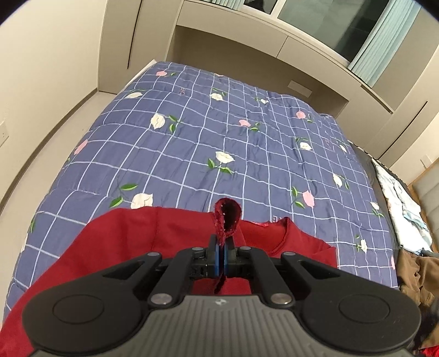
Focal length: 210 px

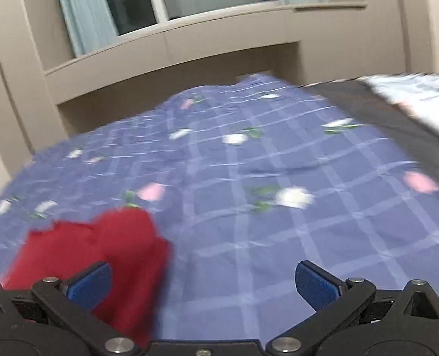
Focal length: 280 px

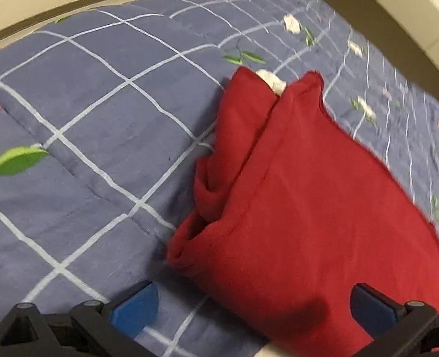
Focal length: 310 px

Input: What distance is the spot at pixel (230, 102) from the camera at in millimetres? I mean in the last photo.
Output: 203
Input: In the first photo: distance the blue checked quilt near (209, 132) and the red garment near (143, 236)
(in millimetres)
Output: 341
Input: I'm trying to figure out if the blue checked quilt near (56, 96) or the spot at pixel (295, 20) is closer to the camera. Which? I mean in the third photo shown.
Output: blue checked quilt near (56, 96)
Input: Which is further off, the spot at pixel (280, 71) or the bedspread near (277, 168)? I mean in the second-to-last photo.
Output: spot at pixel (280, 71)
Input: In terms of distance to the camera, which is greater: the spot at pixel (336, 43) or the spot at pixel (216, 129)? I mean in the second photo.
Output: spot at pixel (336, 43)
